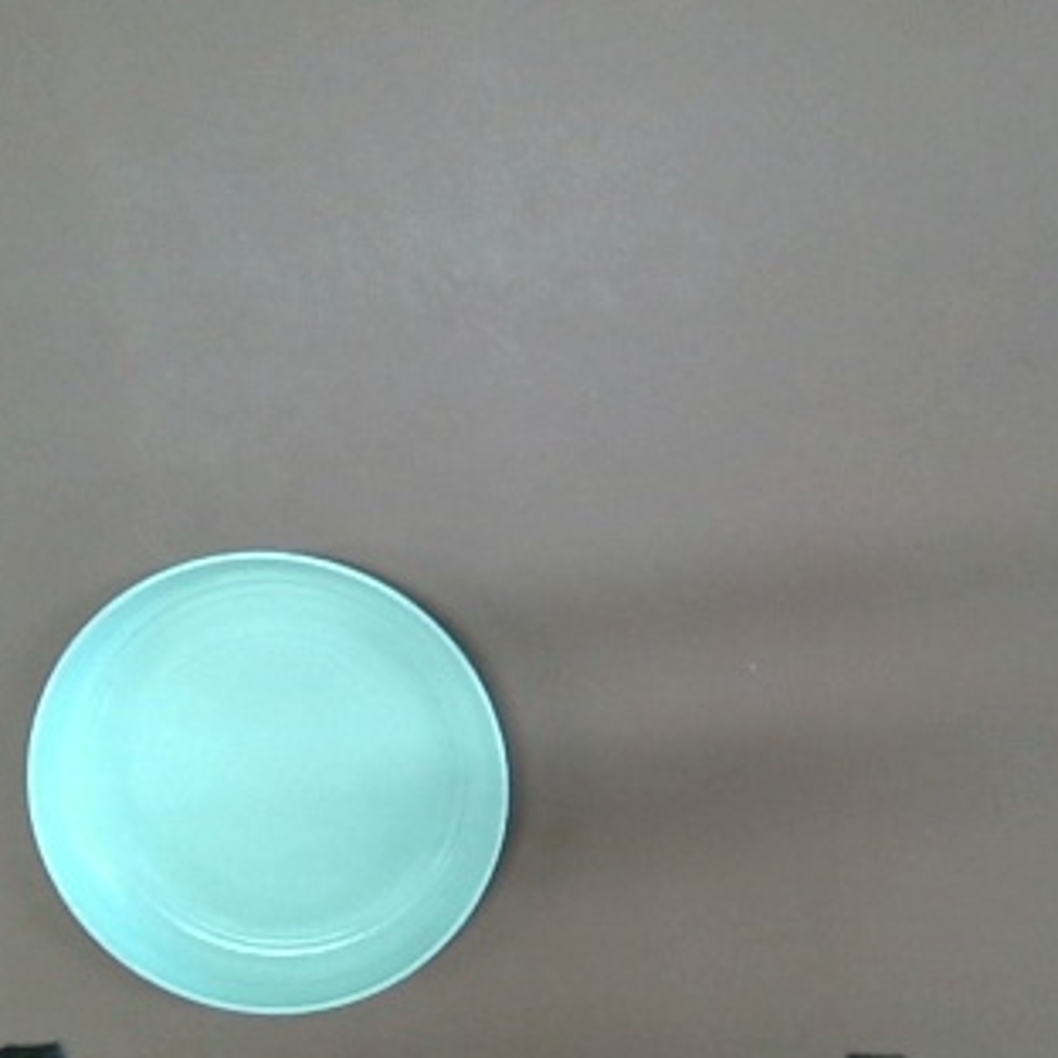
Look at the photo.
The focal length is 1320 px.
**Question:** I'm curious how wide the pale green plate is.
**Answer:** 19.9 cm

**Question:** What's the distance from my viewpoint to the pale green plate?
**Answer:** 56.1 cm

